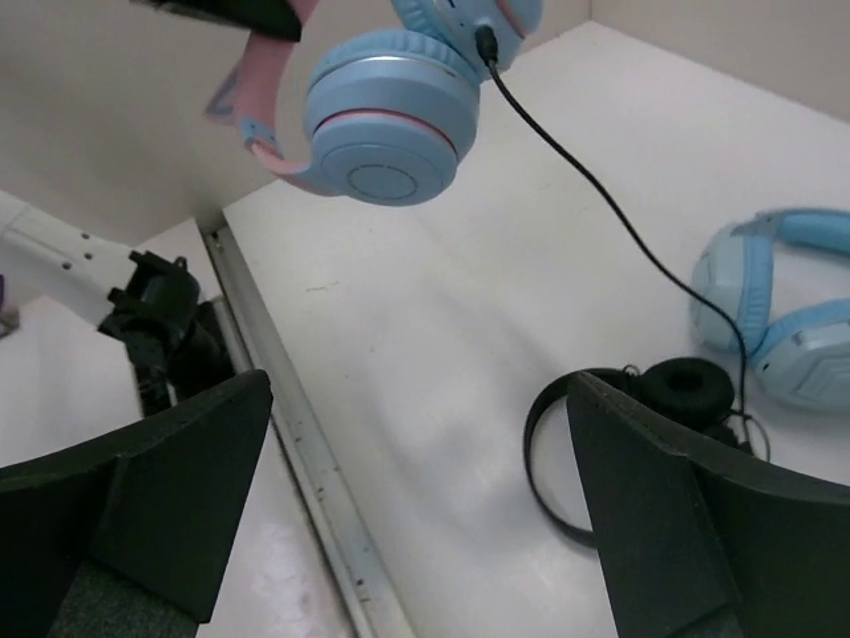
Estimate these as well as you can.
> what's the forward distance to the small black headset from the fingertips along the tool axis
approximately 13.5 centimeters
> what's the forward distance to the headphones at x=391, y=113 from the fingertips along the tool axis
approximately 12.9 centimeters
> The small black headset is on the left or the right of the end effector?
right
> sideways move needed to align with the headphones at x=391, y=113?
left 1.5 centimeters
